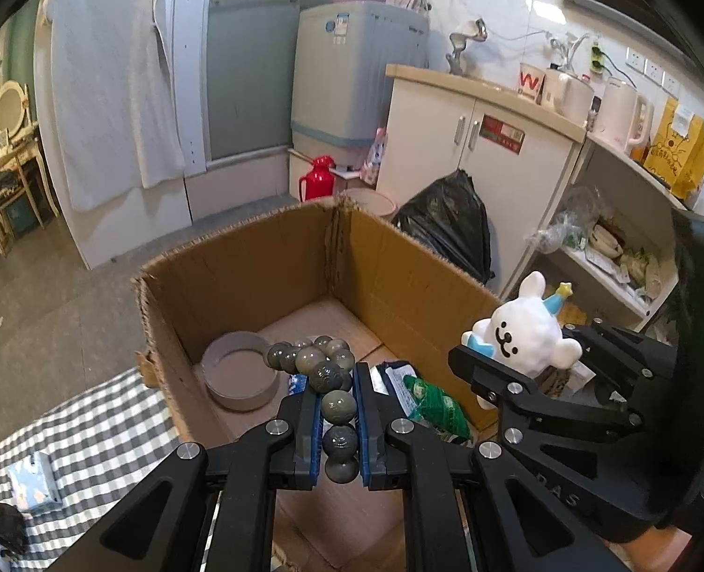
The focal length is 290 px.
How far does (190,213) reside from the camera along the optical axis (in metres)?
1.249

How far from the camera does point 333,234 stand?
1.025ft

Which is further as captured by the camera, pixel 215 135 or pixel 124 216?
pixel 215 135

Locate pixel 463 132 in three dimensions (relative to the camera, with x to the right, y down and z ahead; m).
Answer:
(0.364, -0.496, 0.792)

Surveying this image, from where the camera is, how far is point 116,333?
764mm

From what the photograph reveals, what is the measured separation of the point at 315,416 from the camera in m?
0.084

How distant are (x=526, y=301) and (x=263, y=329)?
0.280 metres

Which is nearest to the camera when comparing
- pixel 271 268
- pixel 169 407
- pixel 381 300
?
pixel 169 407

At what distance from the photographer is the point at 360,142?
110.1 centimetres

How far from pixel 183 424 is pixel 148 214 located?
1332 millimetres

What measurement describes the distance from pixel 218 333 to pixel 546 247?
819 millimetres

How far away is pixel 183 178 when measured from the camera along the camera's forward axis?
111.2 cm

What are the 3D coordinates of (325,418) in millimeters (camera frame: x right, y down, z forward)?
(-8, 43, 88)

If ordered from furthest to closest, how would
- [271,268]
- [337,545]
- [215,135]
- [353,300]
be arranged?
[215,135], [353,300], [271,268], [337,545]

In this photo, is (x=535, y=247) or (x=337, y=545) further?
(x=535, y=247)

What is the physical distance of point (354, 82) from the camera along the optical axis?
897 millimetres

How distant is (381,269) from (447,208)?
645 mm

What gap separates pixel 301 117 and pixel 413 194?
68.1 centimetres

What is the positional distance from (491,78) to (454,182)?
65.7 cm

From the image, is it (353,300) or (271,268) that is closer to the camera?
(271,268)

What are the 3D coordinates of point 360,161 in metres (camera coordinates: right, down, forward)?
(0.041, -0.546, 1.186)

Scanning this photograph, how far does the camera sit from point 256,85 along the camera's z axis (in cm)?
107.7

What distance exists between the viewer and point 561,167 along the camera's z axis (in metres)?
0.597
